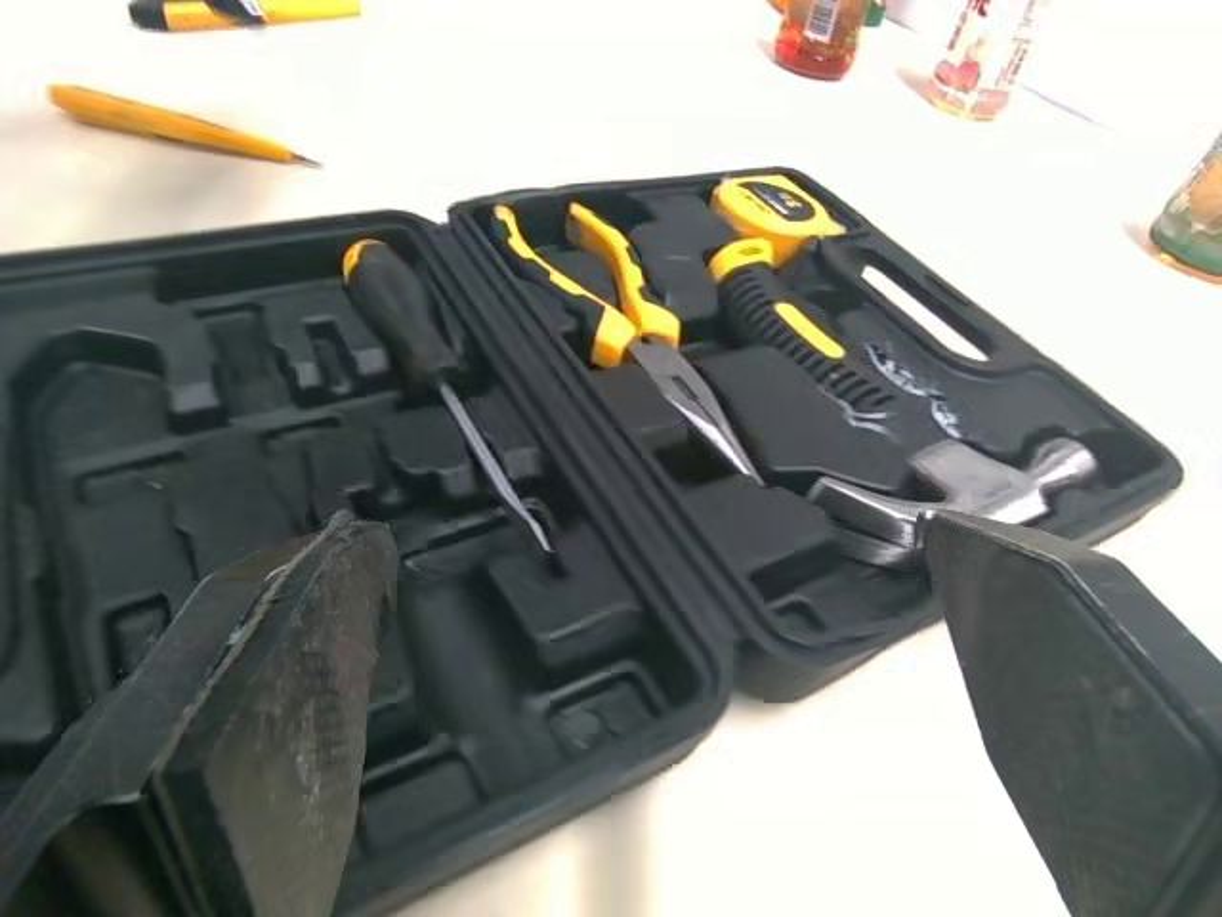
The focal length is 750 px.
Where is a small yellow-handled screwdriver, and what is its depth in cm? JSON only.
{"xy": [90, 106], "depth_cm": 36.0}
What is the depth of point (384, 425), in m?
0.226
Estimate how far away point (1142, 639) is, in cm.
6.2
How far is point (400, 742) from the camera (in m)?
0.169
